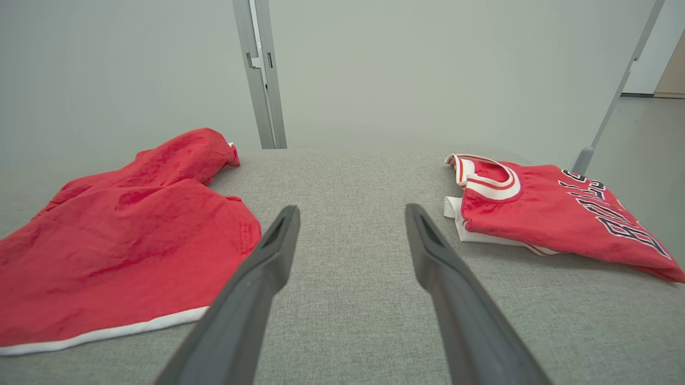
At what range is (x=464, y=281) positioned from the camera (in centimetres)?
7.0

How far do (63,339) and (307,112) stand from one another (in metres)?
0.668

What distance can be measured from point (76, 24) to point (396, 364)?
3.215 feet

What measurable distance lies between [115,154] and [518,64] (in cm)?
119.0

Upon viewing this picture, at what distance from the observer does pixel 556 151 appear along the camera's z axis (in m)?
0.825

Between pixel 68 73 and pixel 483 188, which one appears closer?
pixel 483 188

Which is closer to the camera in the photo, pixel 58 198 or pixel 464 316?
pixel 464 316

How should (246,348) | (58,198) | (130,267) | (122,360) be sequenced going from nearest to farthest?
(246,348)
(122,360)
(130,267)
(58,198)

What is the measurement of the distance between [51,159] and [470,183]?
1.216 metres

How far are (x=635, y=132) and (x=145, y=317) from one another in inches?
131.47

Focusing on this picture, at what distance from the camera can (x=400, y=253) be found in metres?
0.253

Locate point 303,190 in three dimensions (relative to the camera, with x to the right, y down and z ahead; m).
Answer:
(-0.050, -0.001, 0.342)

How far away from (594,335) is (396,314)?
15.1cm

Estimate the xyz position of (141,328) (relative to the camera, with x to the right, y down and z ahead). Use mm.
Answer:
(-150, 103, 191)

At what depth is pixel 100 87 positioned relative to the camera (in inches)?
27.66

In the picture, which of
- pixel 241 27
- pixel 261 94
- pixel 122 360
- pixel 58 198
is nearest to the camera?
pixel 122 360

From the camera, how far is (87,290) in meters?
0.211

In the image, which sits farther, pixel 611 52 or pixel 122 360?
pixel 611 52

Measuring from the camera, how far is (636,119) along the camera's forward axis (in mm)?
2285

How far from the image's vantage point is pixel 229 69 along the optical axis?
0.684 meters

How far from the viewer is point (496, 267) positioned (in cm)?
24.1

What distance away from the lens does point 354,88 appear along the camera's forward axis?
2.350 feet

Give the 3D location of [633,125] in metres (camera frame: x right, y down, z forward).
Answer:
(2.571, -0.580, 2.210)
